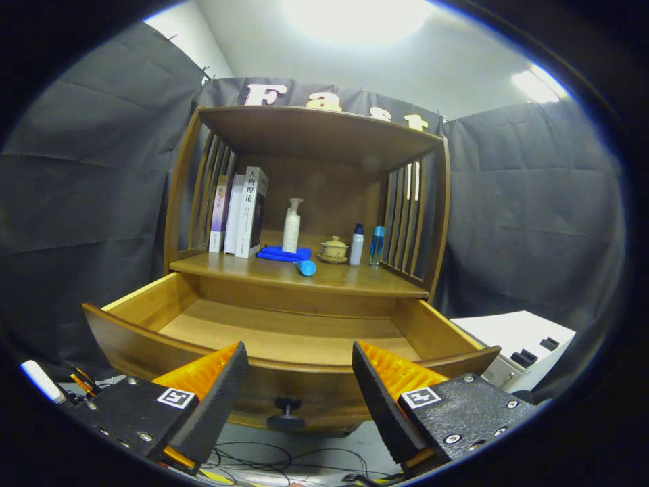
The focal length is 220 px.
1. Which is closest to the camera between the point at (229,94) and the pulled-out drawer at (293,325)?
The pulled-out drawer at (293,325)
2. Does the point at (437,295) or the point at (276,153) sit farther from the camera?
The point at (437,295)
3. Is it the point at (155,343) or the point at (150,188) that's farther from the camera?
The point at (150,188)
